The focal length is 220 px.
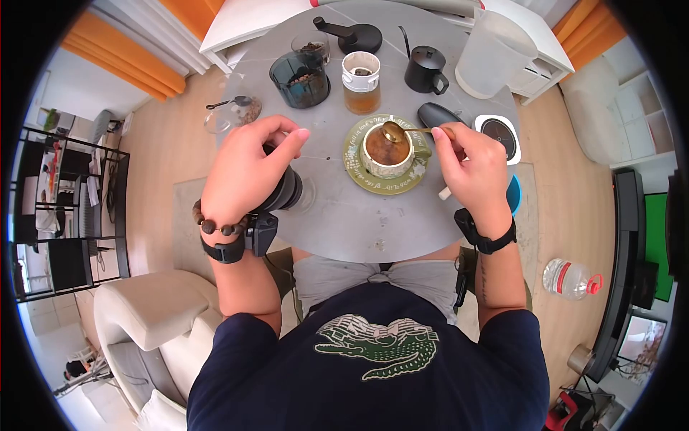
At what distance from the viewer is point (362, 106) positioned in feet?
1.321

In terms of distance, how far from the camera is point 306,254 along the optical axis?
1.946ft

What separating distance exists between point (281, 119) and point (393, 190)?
0.238 m

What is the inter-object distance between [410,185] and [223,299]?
382 millimetres

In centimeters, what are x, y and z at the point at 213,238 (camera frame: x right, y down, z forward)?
(-14.9, 1.4, 21.4)

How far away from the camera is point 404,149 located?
1.178 ft

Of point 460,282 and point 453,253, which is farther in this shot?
point 460,282

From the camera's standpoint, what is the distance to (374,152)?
39.2 centimetres

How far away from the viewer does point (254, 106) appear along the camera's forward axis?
441mm

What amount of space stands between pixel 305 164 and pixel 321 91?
16.8 cm

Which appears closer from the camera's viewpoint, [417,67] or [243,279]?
[243,279]

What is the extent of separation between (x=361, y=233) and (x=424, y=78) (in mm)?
364

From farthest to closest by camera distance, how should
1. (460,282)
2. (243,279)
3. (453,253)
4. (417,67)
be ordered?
1. (460,282)
2. (453,253)
3. (417,67)
4. (243,279)

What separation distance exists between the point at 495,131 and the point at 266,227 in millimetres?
471

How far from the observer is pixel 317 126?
43.5 centimetres

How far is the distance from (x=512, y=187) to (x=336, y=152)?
2.802 ft

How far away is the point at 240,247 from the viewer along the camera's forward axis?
24.9 cm

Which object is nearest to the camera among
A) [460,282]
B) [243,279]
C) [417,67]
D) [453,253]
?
[243,279]

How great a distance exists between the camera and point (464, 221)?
1.009 feet

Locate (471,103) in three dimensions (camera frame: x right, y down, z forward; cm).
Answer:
(29.5, -29.0, 40.0)

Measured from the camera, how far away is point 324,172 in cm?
43.9

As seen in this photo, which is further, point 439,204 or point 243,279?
point 439,204

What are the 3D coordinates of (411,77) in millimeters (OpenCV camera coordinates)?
(142, -327, 391)
